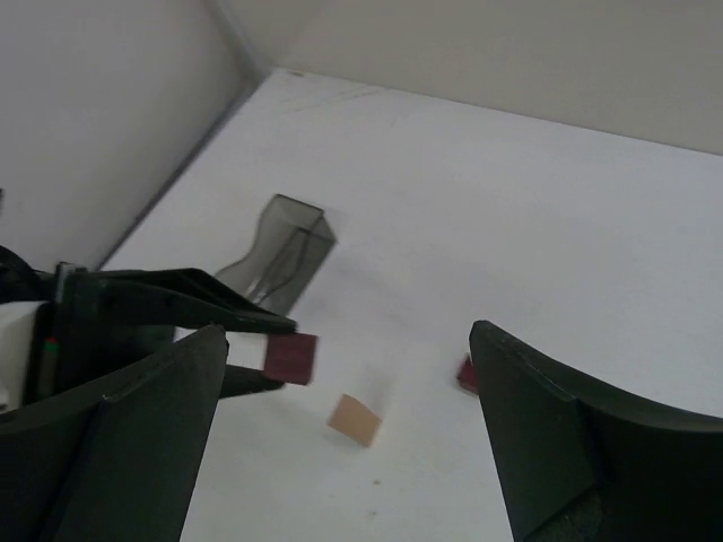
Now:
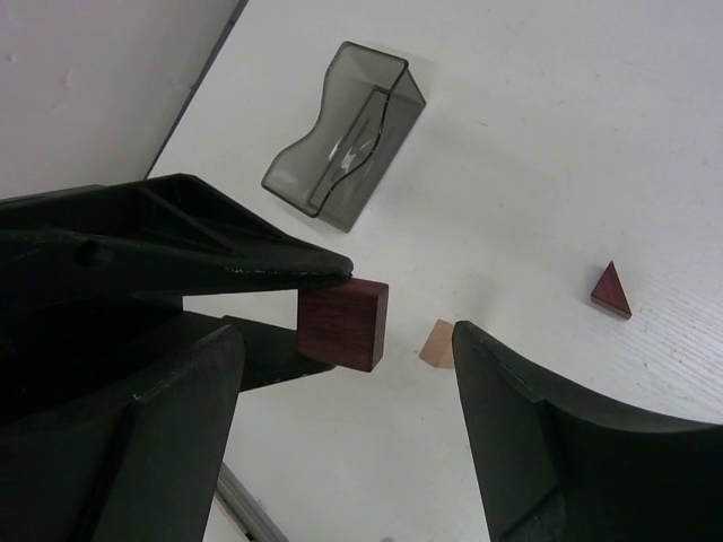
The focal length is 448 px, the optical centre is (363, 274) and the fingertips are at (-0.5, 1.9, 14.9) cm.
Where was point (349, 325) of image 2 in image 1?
[296, 357]
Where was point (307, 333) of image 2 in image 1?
[270, 362]
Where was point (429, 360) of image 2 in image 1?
[337, 424]
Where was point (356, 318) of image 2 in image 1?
[301, 353]
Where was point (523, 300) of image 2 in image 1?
[408, 386]
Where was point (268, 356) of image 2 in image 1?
[241, 378]
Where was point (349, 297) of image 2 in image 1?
[297, 339]
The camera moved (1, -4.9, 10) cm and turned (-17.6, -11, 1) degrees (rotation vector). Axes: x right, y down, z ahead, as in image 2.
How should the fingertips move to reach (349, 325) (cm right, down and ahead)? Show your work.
Match in image 1: (296, 357)
Lens distortion: small
With the camera's turn undone = (296, 357) rotated by (17.6, 11, -1) degrees = (384, 218)
Shift in y = 218 - 325 = -107 px
Pixels from centre = 218 - 274 = -56 px
Depth = (focal length * move down - pixels from centre * move ahead) / shift = (448 * (-4.9) - (-56) * 10) / (-107) = (-2195.2 - (-560)) / (-107) = -1635.2 / (-107) = 15.3 cm
Right of the camera = (x - centre x) * depth / focal length = (349 - 363) * 15.3 / 448 = -0.5 cm
Down from the camera = (y - centre y) * depth / focal length = (325 - 274) * 15.3 / 448 = 1.7 cm
Offset = (right, down, depth) - fingertips = (-0.5, 1.7, 15.3) - (-0.5, 1.9, 14.9) = (0.0, -0.2, 0.4) cm
Between the fingers? yes
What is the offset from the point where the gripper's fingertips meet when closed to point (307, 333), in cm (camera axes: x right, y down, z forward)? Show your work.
Match in image 1: (270, 362)
Lens distortion: small
With the camera's turn undone = (270, 362) rotated by (17.6, 11, -1) degrees = (359, 223)
Shift in y = 223 - 333 = -110 px
Pixels from centre = 223 - 274 = -51 px
Depth = (focal length * move down - pixels from centre * move ahead) / shift = (448 * (-4.9) - (-51) * 10) / (-110) = (-2195.2 - (-510)) / (-110) = -1685.2 / (-110) = 15.3 cm
Right of the camera = (x - centre x) * depth / focal length = (307 - 363) * 15.3 / 448 = -1.9 cm
Down from the camera = (y - centre y) * depth / focal length = (333 - 274) * 15.3 / 448 = 2.0 cm
Offset = (right, down, depth) - fingertips = (-1.9, 2.0, 15.3) - (-0.5, 1.9, 14.9) = (-1.4, 0.1, 0.4) cm
Between the fingers? yes
